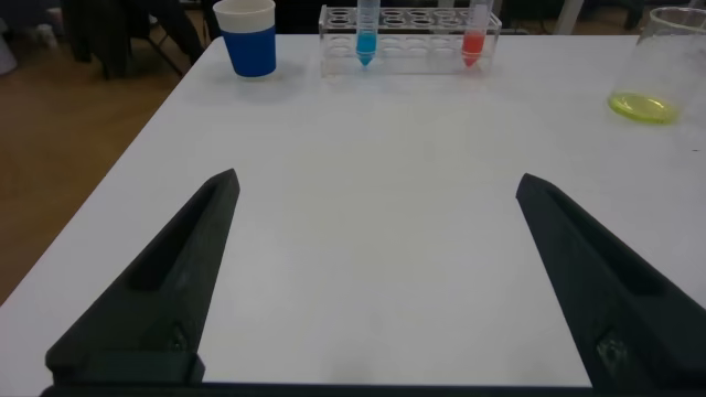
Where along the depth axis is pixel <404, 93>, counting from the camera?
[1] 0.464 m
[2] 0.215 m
1
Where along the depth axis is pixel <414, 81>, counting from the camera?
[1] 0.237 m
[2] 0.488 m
2
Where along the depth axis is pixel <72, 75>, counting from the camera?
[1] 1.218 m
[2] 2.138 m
2
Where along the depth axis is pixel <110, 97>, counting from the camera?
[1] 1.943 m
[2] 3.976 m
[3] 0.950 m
1
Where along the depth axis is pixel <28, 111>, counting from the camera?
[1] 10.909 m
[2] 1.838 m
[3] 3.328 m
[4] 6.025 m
2
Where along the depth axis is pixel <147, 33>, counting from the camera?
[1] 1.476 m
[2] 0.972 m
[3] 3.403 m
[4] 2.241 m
4
